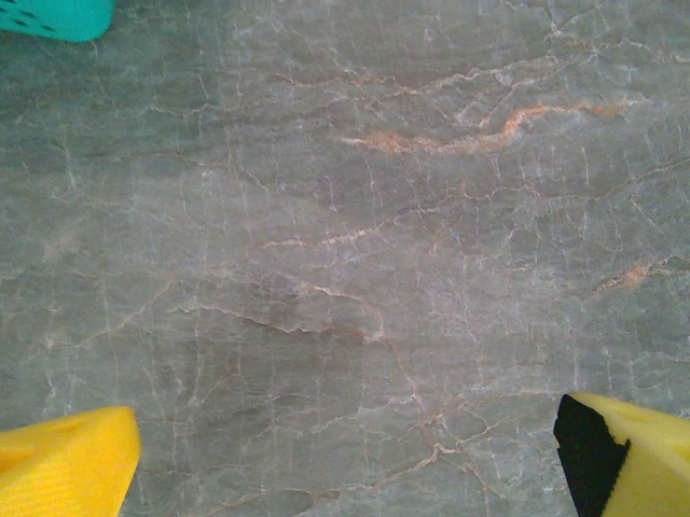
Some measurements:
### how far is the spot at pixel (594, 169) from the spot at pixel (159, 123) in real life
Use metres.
They're about 0.240 m apart.

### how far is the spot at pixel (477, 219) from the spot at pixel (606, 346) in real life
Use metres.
They're about 0.104 m apart.

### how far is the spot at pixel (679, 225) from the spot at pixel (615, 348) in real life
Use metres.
They're about 0.087 m apart.

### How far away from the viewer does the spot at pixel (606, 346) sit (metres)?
I'd estimate 0.237 m.

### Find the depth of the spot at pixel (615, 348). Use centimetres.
Estimated at 23.8 cm.

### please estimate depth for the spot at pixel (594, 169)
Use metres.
About 0.245 m from the camera.

